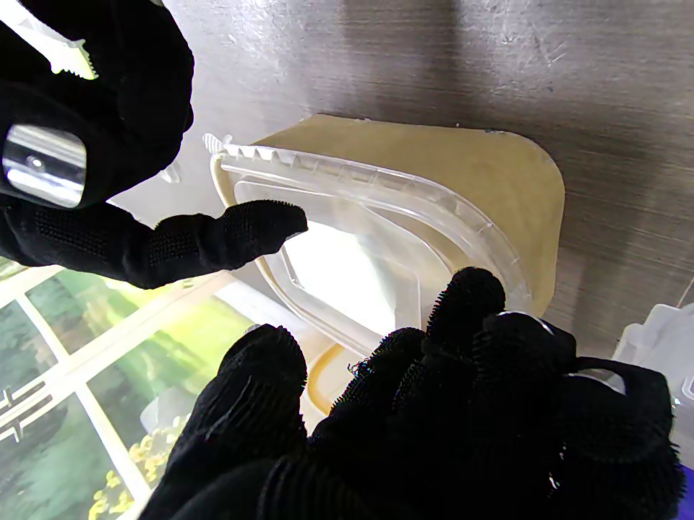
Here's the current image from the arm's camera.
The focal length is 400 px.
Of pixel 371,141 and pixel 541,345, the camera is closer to pixel 541,345.
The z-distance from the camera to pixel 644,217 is 4.9 inches.
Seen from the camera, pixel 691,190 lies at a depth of 4.3 inches.
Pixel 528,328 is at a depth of 3.9 inches.
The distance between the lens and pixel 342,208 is 5.6 inches.
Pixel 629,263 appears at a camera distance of 5.4 inches.
